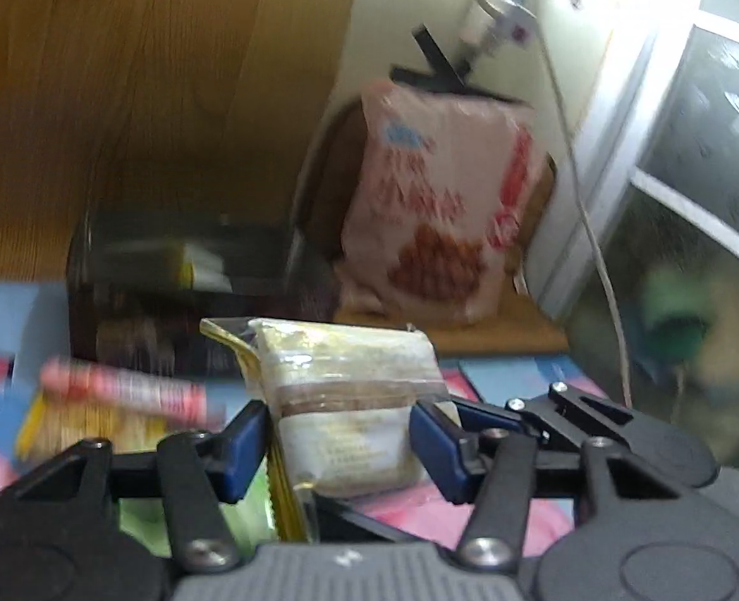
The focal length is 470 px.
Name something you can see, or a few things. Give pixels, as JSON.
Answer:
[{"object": "dark rectangular box", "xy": [159, 279]}]

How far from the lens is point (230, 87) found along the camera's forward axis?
1.194ft

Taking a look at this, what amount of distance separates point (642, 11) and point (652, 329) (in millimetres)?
462

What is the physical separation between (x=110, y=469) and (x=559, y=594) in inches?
3.24

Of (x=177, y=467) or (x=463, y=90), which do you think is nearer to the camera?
(x=177, y=467)

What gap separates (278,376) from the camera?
0.433 ft

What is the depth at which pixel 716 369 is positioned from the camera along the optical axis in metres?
0.491

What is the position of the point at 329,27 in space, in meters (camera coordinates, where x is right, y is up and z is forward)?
(-0.033, 0.242, 0.366)

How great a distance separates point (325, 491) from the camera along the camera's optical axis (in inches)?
4.72

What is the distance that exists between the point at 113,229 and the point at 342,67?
25.8 cm

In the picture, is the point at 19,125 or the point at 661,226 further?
the point at 661,226

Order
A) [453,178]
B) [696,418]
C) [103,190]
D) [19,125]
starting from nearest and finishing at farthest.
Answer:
1. [19,125]
2. [103,190]
3. [453,178]
4. [696,418]

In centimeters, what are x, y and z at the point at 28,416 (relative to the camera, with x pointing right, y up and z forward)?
(-20.4, -7.0, 22.2)

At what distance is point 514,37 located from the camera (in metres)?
0.410

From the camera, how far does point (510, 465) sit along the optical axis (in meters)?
0.085

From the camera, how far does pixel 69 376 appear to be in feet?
0.842

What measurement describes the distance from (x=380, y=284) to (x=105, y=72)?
0.330m

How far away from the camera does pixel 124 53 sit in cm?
30.6
